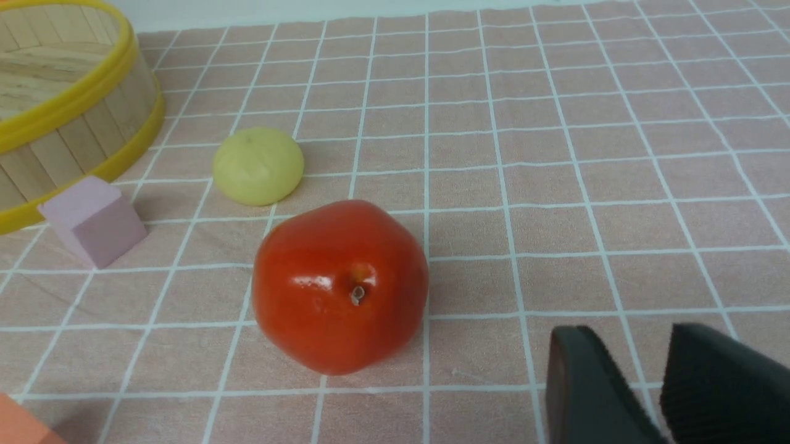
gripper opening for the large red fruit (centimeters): 7.5
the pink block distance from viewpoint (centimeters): 31.0
